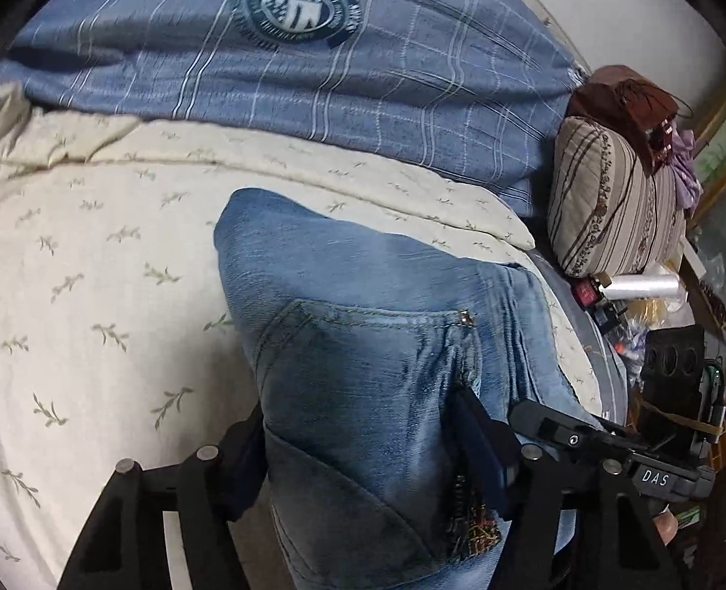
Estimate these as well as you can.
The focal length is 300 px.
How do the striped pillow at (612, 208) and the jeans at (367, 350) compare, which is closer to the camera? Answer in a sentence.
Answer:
The jeans are the nearer one.
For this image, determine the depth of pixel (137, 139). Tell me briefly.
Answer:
Maybe 20.0 cm.
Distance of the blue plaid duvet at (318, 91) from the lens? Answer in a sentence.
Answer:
The depth is 29.3 cm.
